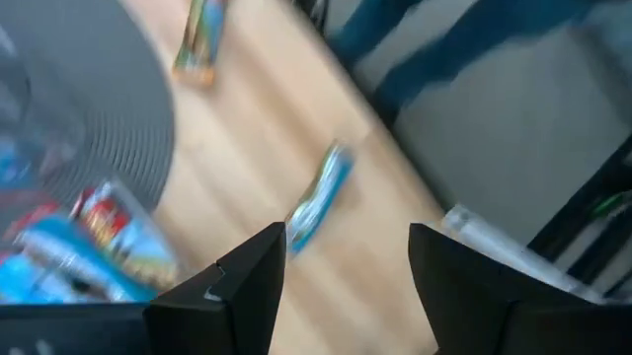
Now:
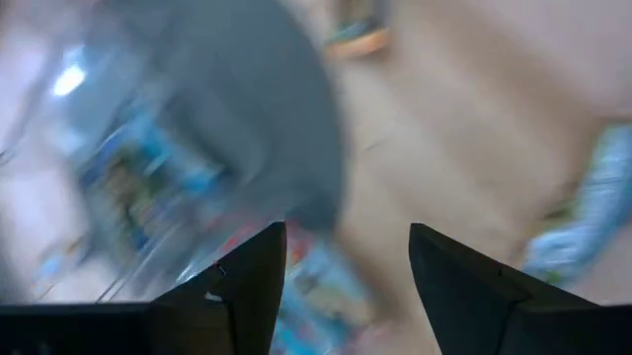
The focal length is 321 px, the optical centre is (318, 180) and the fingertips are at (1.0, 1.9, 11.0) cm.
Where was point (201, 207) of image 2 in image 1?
out of view
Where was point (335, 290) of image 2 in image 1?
[147, 259]
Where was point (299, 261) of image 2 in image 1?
[115, 235]
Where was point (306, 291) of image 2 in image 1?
[121, 260]
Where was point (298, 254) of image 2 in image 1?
[114, 229]
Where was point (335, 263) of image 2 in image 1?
[149, 238]
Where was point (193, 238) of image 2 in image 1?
out of view
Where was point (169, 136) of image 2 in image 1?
out of view
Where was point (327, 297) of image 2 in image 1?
[140, 264]
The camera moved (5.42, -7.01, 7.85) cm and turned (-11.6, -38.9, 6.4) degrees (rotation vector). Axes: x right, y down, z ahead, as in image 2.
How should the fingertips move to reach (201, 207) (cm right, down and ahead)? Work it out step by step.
In image 1: out of view, so can't triangulate
Estimated depth: about 30.5 cm
Right of the camera = (x - centre x) * depth / focal length = (201 - 318) * 30.5 / 321 = -11.1 cm
Down from the camera = (y - centre y) * depth / focal length = (207 - 180) * 30.5 / 321 = 2.6 cm
From the fingertips = (right, down, depth) - fingertips = (-11.1, 2.6, 30.5) - (1.0, 1.9, 11.0) = (-12.1, 0.7, 19.5) cm
Between the fingers? no
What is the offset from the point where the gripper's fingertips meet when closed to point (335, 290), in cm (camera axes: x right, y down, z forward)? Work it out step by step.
In image 1: (147, 259)
Lens distortion: small
Without the rotation = (147, 259) rotated by (11.6, 38.9, -6.4) degrees = (386, 191)
Disparity in y = 191 - 290 = -99 px
Pixels from centre = 191 - 180 = 11 px
Depth = (focal length * move down - pixels from centre * move ahead) / disparity = (321 * (-7.01) - 11 * 7.85) / (-99) = (-2250.21 - 86.35) / (-99) = -2336.56 / (-99) = 23.6 cm
Right of the camera = (x - centre x) * depth / focal length = (335 - 318) * 23.6 / 321 = 1.2 cm
Down from the camera = (y - centre y) * depth / focal length = (290 - 180) * 23.6 / 321 = 8.1 cm
From the fingertips = (right, down, depth) - fingertips = (1.2, 8.1, 23.6) - (1.0, 1.9, 11.0) = (0.2, 6.2, 12.6) cm
Between the fingers? no
